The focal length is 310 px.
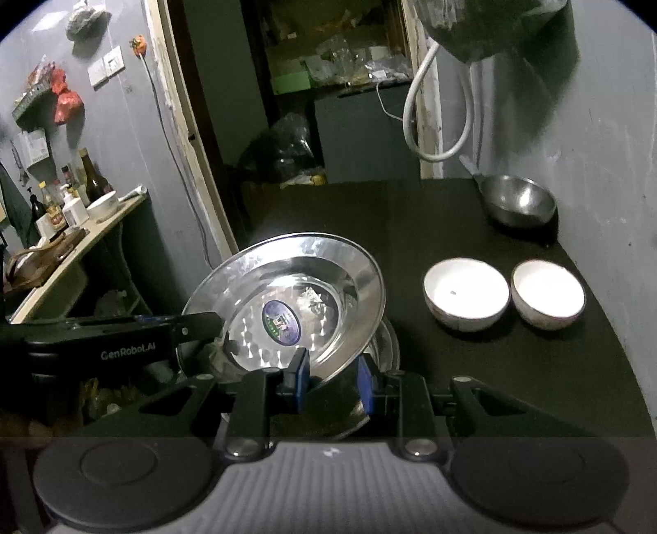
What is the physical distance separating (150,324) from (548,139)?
0.53 meters

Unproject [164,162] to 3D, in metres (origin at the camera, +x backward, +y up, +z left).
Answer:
(-0.845, 0.417, 0.562)

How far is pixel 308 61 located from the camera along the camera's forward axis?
1.55 meters

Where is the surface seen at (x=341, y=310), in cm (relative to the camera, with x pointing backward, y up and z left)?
(-20.4, -1.6, -0.5)

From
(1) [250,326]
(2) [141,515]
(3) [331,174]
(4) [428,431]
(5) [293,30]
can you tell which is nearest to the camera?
(2) [141,515]

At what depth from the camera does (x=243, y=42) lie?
4.680 ft

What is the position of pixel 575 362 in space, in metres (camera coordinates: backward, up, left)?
(-0.221, -0.073, -0.235)

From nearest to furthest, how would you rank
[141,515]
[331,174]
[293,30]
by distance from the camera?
[141,515] → [331,174] → [293,30]

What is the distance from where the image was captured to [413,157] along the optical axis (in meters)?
1.12

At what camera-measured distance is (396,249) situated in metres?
0.40

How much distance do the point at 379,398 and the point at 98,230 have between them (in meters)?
1.02

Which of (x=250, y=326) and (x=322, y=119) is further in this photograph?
(x=322, y=119)

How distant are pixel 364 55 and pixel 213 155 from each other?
1.31m

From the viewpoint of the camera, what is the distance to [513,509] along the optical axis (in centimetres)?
3.3

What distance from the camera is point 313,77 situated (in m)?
1.57

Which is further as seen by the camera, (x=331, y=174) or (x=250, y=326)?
(x=331, y=174)

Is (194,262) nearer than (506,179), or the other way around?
(506,179)

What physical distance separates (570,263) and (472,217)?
6.82 inches

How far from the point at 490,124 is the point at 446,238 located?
0.40m

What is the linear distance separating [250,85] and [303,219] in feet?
5.56

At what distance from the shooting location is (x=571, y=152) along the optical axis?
28.7cm

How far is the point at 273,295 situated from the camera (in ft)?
0.75

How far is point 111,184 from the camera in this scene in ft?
2.92
